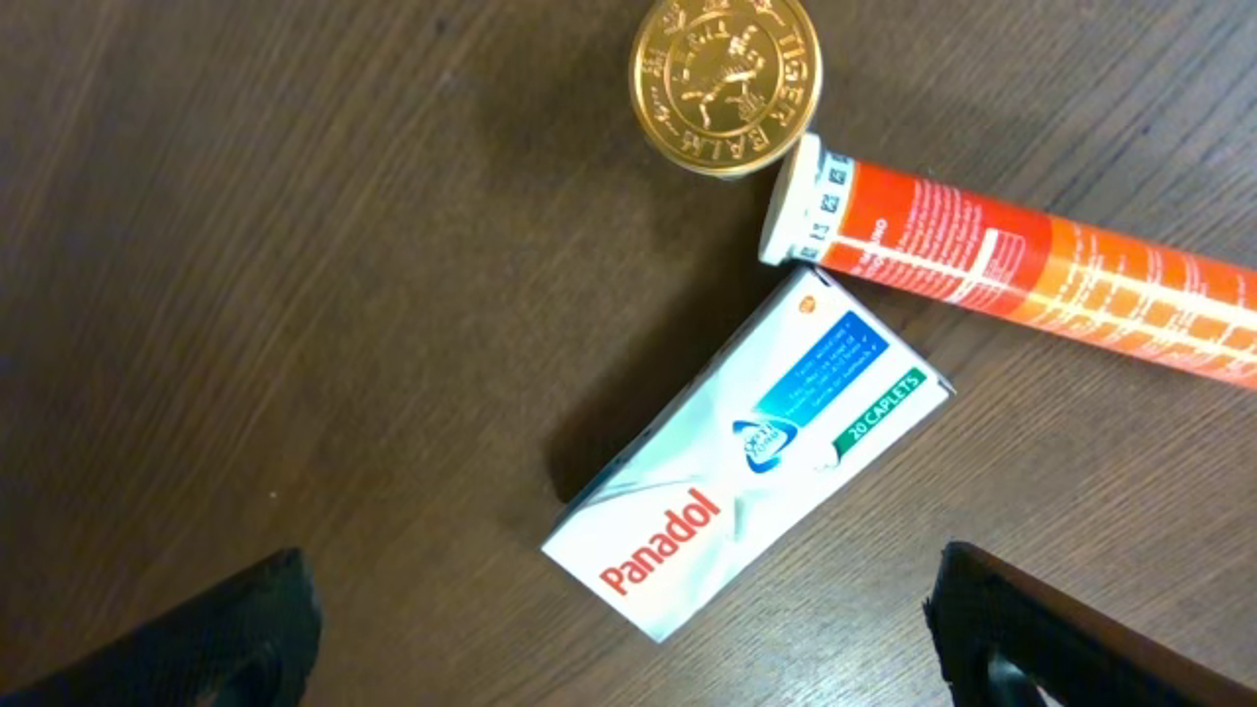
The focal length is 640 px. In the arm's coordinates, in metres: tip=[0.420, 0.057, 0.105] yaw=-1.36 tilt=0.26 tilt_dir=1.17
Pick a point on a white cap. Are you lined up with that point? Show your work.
White cap: pixel (782, 234)
Spot straight below the gripper: (696, 375)
Error right in the image ≈ 0.021 m
Error up in the image ≈ 0.041 m
Image right, in the arm's axes = (cos(yaw), sin(yaw)) = (cos(-1.36), sin(-1.36)) = (0.209, -0.978)
Image up, in the arm's axes = (-sin(yaw), cos(yaw)) = (0.978, 0.209)
Move = error right × image right + error up × image up = 0.021 × (0.209, -0.978) + 0.041 × (0.978, 0.209) = (0.044, -0.012) m
Target = tip + move = (0.420, 0.057) + (0.044, -0.012) = (0.464, 0.045) m
Distance to move = √(0.044² + (-0.012)²) = 0.046 m
Lined up (within 0.02 m)? 0.046 ≥ 0.02, so no
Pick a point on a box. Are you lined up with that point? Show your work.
Box: pixel (814, 389)
Spot straight below the gripper: (696, 375)
Error right in the image ≈ 0.033 m
Error up in the image ≈ 0.000 m
Image right, in the arm's axes = (cos(yaw), sin(yaw)) = (cos(-1.36), sin(-1.36)) = (0.209, -0.978)
Image up, in the arm's axes = (-sin(yaw), cos(yaw)) = (0.978, 0.209)
Move = error right × image right + error up × image up = 0.033 × (0.209, -0.978) + 0.000 × (0.978, 0.209) = (0.007, -0.032) m
Target = tip + move = (0.420, 0.057) + (0.007, -0.032) = (0.427, 0.025) m
Distance to move = √(0.007² + (-0.032)²) = 0.033 m
Lined up (within 0.02 m)? 0.033 ≥ 0.02, so no
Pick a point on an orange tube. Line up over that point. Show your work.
Orange tube: pixel (1067, 277)
Spot straight below the gripper: (696, 375)
Error right in the image ≈ 0.089 m
Error up in the image ≈ 0.033 m
Image right, in the arm's axes = (cos(yaw), sin(yaw)) = (cos(-1.36), sin(-1.36)) = (0.209, -0.978)
Image up, in the arm's axes = (-sin(yaw), cos(yaw)) = (0.978, 0.209)
Move = error right × image right + error up × image up = 0.089 × (0.209, -0.978) + 0.033 × (0.978, 0.209) = (0.051, -0.080) m
Target = tip + move = (0.420, 0.057) + (0.051, -0.080) = (0.471, -0.023) m
Distance to move = √(0.051² + (-0.080)²) = 0.095 m
Lined up before moving (within 0.02 m)? 0.095 ≥ 0.02, so no
